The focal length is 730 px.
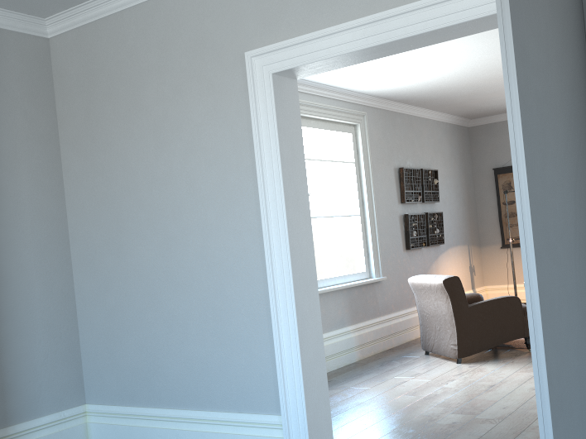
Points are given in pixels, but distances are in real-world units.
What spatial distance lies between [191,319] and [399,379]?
268 cm

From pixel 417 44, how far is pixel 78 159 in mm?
2236

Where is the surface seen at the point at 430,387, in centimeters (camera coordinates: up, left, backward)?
(-131, -107, -568)

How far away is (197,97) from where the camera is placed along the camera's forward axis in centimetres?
395

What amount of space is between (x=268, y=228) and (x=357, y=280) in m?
4.07

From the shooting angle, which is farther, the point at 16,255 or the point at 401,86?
the point at 401,86

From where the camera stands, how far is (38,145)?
4.47 metres

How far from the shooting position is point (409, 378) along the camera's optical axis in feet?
20.1

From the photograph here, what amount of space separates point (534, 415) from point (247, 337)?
1.99 metres

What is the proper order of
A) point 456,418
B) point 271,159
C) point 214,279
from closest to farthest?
point 271,159, point 214,279, point 456,418

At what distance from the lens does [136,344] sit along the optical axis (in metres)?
4.27

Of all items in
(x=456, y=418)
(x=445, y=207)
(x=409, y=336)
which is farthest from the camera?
(x=445, y=207)

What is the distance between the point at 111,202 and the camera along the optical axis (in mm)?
4356

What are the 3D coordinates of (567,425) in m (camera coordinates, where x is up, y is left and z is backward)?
(-0.66, -0.88, -2.33)

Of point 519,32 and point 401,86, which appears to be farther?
point 401,86

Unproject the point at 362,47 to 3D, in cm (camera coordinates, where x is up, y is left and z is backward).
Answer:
(78, -31, -337)

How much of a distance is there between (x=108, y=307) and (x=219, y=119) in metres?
1.39

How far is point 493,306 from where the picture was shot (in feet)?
21.8

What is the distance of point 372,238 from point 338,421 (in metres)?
3.19

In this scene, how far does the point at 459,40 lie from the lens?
6032 mm

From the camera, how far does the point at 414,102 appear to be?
340 inches

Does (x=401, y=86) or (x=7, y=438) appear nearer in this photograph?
(x=7, y=438)

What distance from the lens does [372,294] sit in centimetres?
775
